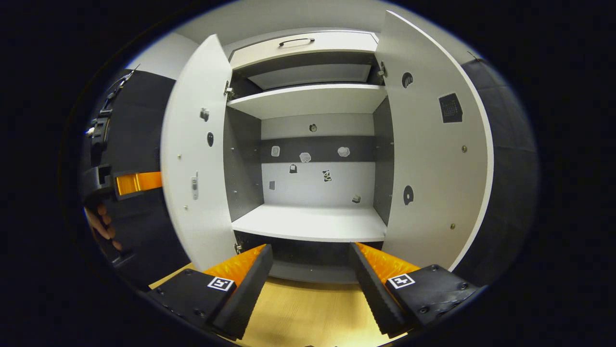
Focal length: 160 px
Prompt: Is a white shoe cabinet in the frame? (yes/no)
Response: Yes.

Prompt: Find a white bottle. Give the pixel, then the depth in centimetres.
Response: I can't see the white bottle here.

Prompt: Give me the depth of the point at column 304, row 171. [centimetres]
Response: The distance between the lens and the point at column 304, row 171 is 61.7 centimetres.

